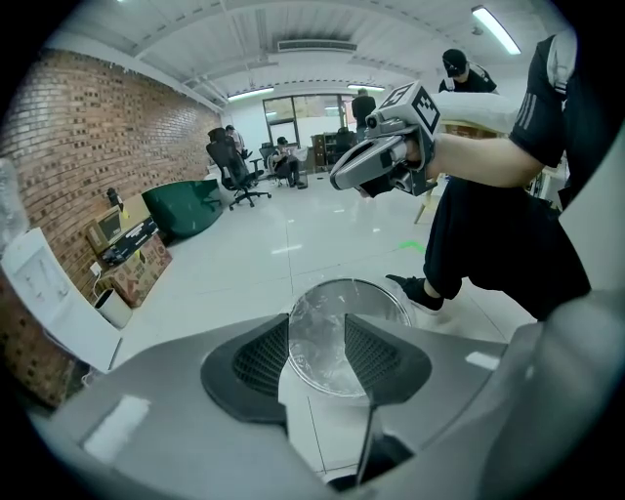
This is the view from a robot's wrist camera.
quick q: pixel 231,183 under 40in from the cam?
nope
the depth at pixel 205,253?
1137mm
